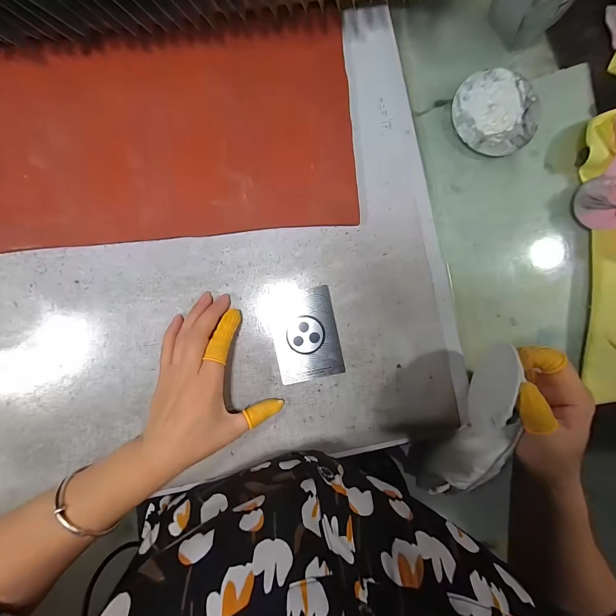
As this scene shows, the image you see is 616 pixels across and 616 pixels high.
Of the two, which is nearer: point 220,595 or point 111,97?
point 220,595

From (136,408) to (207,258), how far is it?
0.535 ft

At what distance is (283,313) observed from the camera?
28.6 centimetres

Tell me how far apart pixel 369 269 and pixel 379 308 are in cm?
4.0

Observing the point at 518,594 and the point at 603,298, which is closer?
the point at 518,594

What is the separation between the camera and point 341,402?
28.5 centimetres

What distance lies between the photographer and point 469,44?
11.74 inches

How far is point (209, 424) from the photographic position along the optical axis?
247mm

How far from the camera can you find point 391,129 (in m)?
0.29

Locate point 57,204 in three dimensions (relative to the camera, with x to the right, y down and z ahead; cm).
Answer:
(-24.3, -10.0, 28.5)

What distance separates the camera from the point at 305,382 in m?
0.29

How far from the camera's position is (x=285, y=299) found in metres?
0.28

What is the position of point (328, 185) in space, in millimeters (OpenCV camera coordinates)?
(20, -118, 282)

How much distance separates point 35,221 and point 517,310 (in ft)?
1.58

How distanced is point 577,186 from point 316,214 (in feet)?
0.86

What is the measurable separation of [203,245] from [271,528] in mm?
236

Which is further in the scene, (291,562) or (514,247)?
(514,247)

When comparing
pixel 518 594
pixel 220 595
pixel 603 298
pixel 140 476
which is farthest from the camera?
pixel 603 298

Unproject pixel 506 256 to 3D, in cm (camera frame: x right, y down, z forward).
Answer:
(19.9, -5.2, 29.3)

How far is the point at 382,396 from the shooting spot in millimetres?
283

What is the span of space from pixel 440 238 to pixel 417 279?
4.8cm

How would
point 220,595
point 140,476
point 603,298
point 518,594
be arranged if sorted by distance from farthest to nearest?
1. point 603,298
2. point 140,476
3. point 518,594
4. point 220,595

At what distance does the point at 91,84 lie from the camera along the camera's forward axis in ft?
0.93
